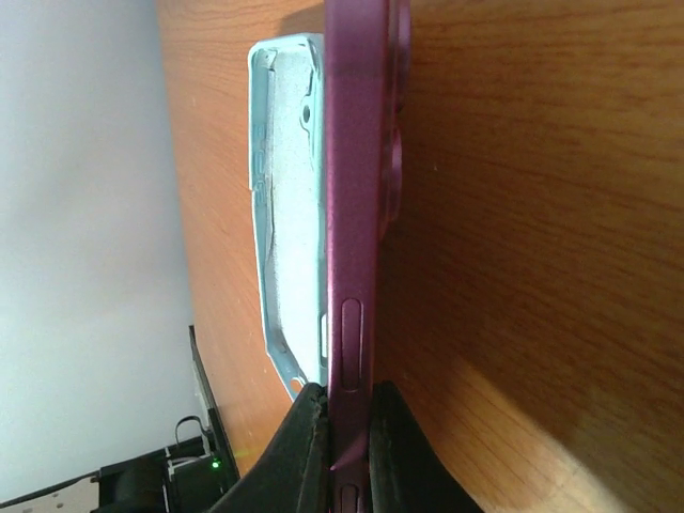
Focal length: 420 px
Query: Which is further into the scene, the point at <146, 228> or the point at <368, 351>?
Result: The point at <146, 228>
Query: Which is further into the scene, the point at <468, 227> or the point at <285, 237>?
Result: The point at <285, 237>
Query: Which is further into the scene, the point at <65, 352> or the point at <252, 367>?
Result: The point at <65, 352>
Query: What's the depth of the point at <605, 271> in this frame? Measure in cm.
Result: Around 6.6 centimetres
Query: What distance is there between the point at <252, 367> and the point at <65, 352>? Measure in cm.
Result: Around 54.6 centimetres
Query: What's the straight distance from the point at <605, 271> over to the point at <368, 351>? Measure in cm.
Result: Around 4.0 centimetres
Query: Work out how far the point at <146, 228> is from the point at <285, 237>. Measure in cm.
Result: Around 58.1 centimetres
